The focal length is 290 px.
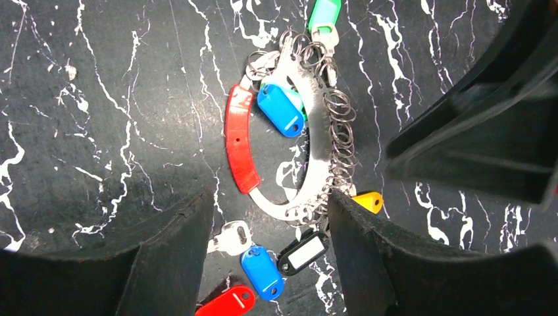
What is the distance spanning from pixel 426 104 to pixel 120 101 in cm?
27.3

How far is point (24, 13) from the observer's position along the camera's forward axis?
0.17 meters

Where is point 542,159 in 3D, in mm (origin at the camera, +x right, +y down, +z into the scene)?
(136, -1, 142)

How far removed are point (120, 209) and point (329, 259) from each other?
171 mm

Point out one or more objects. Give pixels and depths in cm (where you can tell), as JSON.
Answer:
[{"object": "red grip", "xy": [239, 142], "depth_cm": 21.4}, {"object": "bare silver key", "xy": [227, 237], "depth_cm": 21.5}, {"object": "keyring", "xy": [317, 164]}]

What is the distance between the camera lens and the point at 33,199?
0.571ft

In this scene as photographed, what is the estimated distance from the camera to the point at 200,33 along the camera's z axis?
8.17 inches

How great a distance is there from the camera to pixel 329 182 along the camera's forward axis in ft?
0.81

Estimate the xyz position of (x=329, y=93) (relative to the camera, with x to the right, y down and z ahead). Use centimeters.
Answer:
(4.9, -5.8, 24.6)

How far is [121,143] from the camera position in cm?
19.0

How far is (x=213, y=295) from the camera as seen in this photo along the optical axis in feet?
0.70

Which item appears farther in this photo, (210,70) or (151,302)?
(210,70)

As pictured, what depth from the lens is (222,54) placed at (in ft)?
0.70

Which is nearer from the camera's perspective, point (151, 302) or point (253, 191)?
point (151, 302)

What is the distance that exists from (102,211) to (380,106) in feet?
0.79

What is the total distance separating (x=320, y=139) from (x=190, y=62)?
11.8cm

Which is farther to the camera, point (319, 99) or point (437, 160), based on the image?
point (319, 99)

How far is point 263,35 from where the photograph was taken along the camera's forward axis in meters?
0.22
